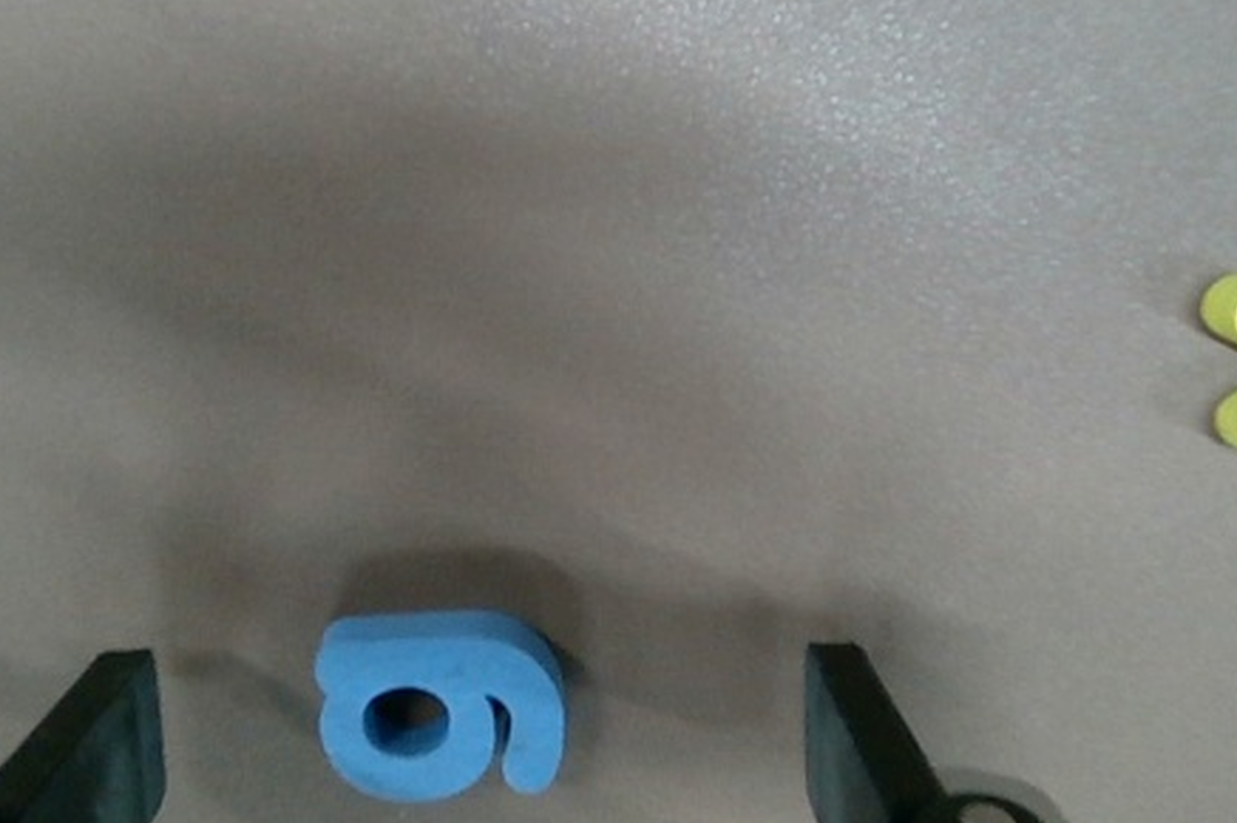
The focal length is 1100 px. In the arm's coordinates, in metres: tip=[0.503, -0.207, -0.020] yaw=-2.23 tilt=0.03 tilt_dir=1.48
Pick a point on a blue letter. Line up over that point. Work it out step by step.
Blue letter: at (441, 699)
Where the gripper would land: (485, 668)
Offset right in the image ≈ -0.006 m
Offset up in the image ≈ 0.001 m
Image right, in the arm's axes = (cos(yaw), sin(yaw)) = (cos(-2.23), sin(-2.23)) = (-0.612, -0.790)
Image up, in the arm's axes = (-sin(yaw), cos(yaw)) = (0.790, -0.612)
Move = offset right × image right + offset up × image up = -0.006 × (-0.612, -0.790) + 0.001 × (0.790, -0.612) = (0.004, 0.004) m
Target = tip + move = (0.503, -0.207) + (0.004, 0.004) = (0.507, -0.203) m
Length of the move = √(0.004² + 0.004²) = 0.006 m
Lined up already (within 0.02 m)? 0.006 < 0.02, so yes
